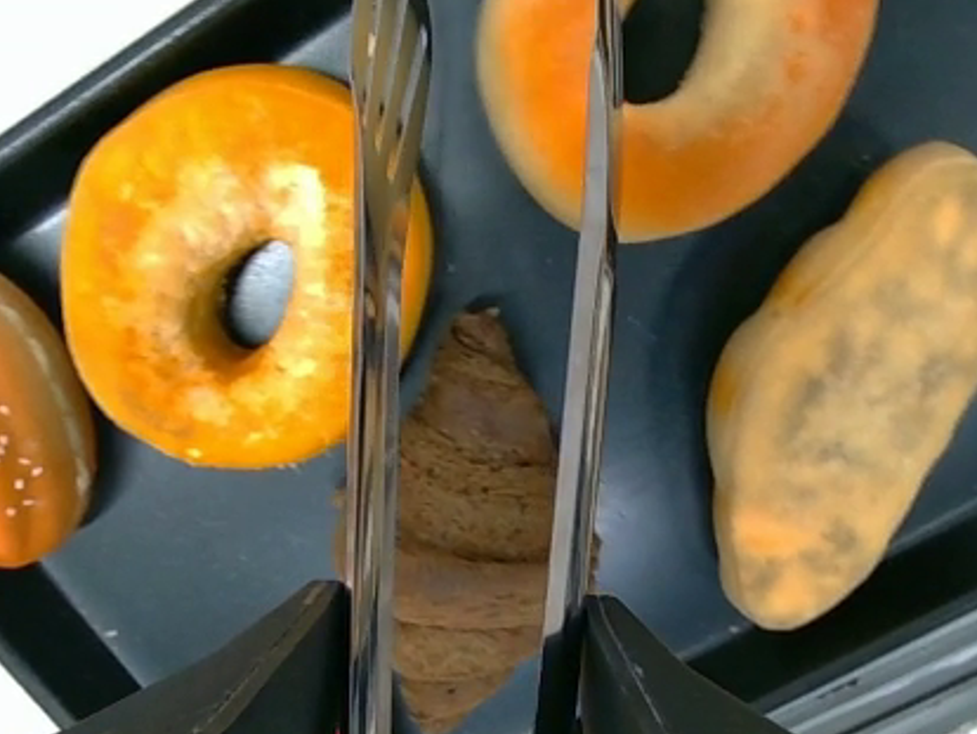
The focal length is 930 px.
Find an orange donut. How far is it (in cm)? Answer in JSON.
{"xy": [237, 164], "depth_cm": 20.5}
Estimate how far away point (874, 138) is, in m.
0.241
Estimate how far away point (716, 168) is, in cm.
21.1
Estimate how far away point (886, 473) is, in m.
0.238
